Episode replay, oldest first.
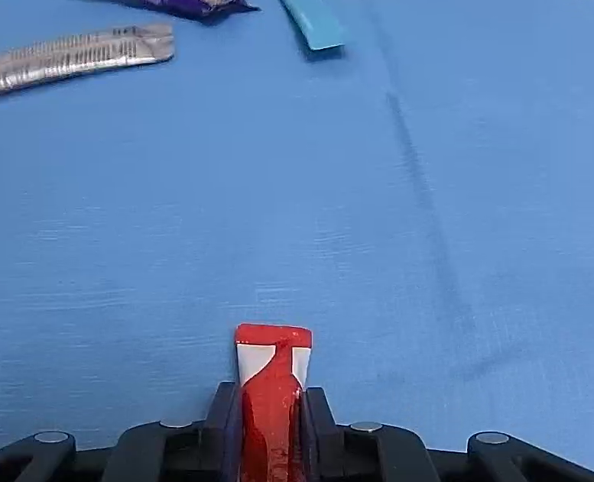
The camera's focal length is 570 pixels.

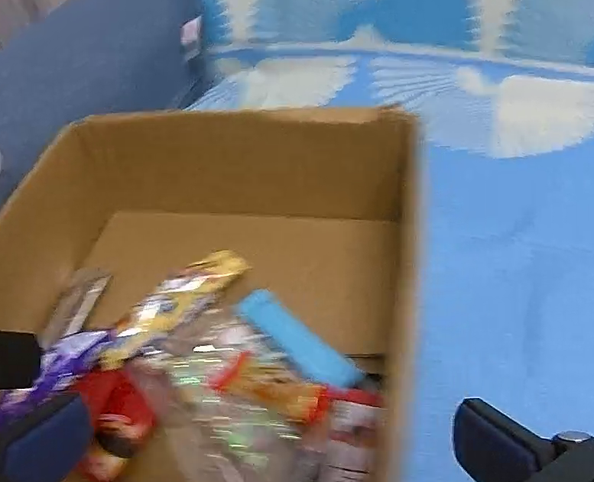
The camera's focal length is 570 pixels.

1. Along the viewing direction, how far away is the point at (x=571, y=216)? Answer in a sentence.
The camera is 460 millimeters from the point at (x=571, y=216).
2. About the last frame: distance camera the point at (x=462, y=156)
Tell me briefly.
Somewhere near 540 millimeters.
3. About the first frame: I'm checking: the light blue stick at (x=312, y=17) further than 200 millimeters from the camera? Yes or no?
yes
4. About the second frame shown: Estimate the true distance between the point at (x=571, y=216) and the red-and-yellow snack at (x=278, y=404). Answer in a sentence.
I get 310 millimeters.
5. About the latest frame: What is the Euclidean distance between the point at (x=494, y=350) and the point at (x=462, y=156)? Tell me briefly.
About 224 millimeters apart.
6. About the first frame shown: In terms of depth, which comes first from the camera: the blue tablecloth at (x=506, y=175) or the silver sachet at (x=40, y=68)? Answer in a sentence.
The blue tablecloth sits closer.
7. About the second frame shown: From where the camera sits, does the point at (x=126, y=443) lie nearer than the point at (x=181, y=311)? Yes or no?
yes
